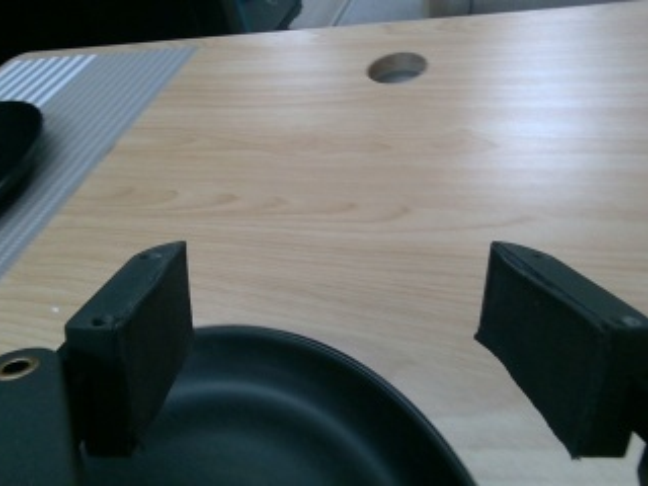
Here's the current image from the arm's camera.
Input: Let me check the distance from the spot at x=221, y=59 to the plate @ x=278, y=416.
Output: Around 38.3 centimetres
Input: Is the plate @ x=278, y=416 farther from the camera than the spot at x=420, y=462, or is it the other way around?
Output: The plate @ x=278, y=416
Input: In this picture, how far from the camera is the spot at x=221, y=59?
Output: Around 44.9 centimetres
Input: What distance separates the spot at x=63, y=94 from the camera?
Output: Around 47.2 centimetres
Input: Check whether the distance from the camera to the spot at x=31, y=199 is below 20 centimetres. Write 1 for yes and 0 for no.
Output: 0
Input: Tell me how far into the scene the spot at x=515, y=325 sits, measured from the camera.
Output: Around 8.8 centimetres
